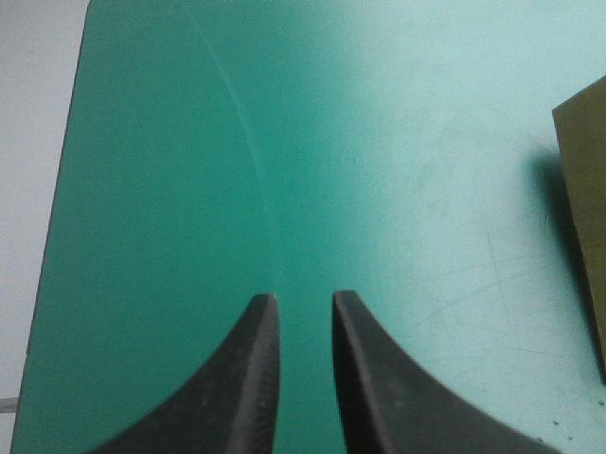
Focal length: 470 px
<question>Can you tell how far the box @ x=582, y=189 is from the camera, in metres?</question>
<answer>0.296</answer>
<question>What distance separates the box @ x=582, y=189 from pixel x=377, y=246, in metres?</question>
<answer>0.135</answer>
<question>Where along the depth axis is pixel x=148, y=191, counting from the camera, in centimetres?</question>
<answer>39.4</answer>
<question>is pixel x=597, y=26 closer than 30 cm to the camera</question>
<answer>No</answer>
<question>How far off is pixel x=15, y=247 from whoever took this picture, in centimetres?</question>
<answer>39.5</answer>
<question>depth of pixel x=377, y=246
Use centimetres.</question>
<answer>34.4</answer>
